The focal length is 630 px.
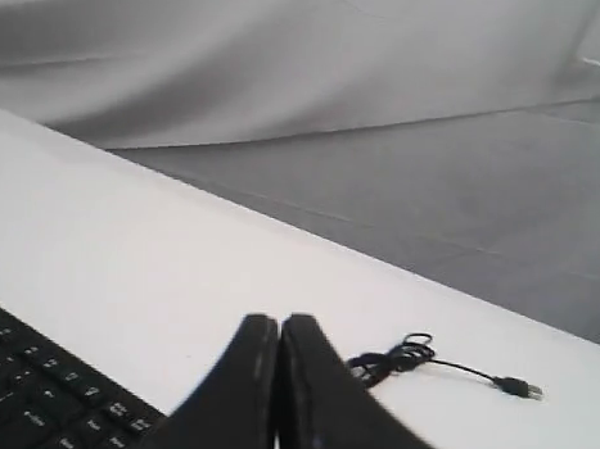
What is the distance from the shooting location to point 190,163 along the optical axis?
125.9 centimetres

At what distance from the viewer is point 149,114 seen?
124.3 centimetres

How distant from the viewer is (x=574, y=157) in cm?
97.2

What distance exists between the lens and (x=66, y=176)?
0.74 meters

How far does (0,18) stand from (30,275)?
100.4 cm

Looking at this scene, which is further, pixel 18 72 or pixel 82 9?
pixel 18 72

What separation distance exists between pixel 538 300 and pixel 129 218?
0.70 meters

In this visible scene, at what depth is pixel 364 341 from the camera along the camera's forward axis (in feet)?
1.80

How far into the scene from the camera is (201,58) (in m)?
1.15

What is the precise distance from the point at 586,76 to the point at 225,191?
0.66 meters

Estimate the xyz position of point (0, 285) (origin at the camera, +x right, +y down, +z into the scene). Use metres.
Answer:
(-0.241, 0.049, 0.503)

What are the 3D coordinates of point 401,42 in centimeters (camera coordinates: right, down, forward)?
(16.0, -28.8, 101.0)

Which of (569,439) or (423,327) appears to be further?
(423,327)

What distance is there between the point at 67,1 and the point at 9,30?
7.22 inches

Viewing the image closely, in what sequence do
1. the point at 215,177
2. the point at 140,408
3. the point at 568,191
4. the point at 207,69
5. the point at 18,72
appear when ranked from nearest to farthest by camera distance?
1. the point at 140,408
2. the point at 568,191
3. the point at 207,69
4. the point at 215,177
5. the point at 18,72

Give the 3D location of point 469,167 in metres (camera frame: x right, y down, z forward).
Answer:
(0.273, -0.093, 1.039)

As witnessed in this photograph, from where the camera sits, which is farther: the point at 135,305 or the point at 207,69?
the point at 207,69

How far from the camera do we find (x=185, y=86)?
118.4 centimetres

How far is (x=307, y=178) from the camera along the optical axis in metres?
1.17

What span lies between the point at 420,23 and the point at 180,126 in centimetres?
49.7

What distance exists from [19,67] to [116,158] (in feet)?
2.27

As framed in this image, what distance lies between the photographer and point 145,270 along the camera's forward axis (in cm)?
57.8

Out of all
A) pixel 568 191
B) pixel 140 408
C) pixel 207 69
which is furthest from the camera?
pixel 207 69
